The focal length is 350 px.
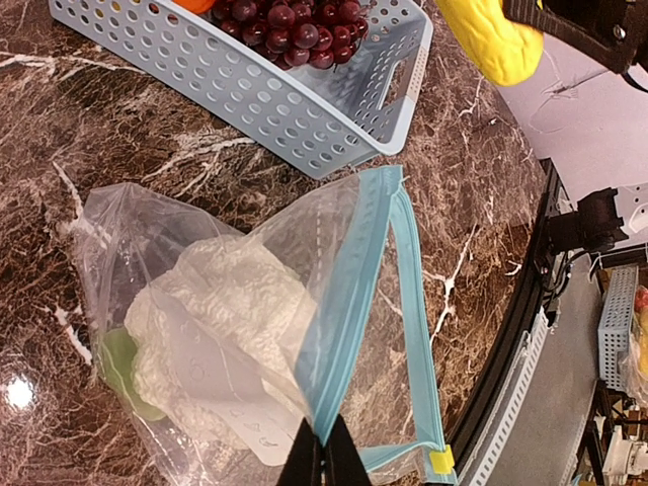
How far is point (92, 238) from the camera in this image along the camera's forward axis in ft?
0.602

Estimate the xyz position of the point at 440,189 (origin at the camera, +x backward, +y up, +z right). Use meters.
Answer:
(-0.364, 0.060, 0.139)

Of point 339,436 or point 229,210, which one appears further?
point 229,210

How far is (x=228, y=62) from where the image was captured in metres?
0.184

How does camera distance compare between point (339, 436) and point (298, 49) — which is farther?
point (298, 49)

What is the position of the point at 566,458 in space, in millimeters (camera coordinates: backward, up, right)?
(-478, -430, 506)

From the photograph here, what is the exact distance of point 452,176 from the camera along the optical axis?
15.00 inches

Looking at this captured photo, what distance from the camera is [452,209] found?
36.8 cm

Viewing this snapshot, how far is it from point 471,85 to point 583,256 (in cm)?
48.3

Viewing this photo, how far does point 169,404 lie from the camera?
151 mm

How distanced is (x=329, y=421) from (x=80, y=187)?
0.664ft

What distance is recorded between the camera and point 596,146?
526 millimetres

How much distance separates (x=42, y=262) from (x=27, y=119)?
9.9 centimetres

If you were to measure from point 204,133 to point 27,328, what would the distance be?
0.179m

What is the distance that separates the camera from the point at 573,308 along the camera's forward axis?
544mm

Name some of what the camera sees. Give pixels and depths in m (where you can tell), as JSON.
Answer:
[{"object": "small yellow slider", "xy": [442, 461]}, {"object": "lumpy white cauliflower", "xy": [218, 315]}, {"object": "light-blue zipper", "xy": [349, 294], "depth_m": 0.091}]

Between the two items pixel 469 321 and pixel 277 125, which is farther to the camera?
pixel 469 321

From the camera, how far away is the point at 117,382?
17.1 cm
